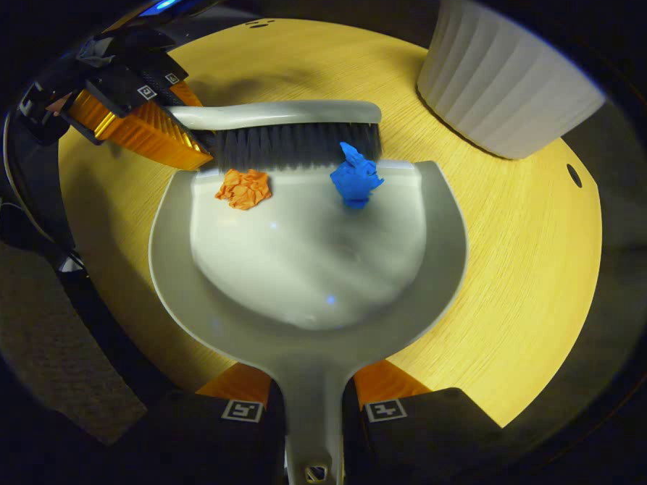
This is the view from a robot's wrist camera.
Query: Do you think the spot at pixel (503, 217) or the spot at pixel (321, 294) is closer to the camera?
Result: Looking at the spot at pixel (503, 217) and the spot at pixel (321, 294), the camera sits closer to the spot at pixel (321, 294).
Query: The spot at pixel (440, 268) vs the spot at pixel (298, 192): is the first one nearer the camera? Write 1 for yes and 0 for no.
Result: 1
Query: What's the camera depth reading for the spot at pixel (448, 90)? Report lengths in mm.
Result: The spot at pixel (448, 90) is at a depth of 153 mm.
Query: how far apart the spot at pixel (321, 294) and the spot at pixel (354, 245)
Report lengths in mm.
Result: Measured point to point, the spot at pixel (321, 294) and the spot at pixel (354, 245) are 47 mm apart.
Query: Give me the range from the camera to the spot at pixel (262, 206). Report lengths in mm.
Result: The spot at pixel (262, 206) has a depth from the camera of 172 mm.
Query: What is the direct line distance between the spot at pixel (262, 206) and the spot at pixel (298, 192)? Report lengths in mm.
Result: The spot at pixel (262, 206) and the spot at pixel (298, 192) sit about 31 mm from each other.
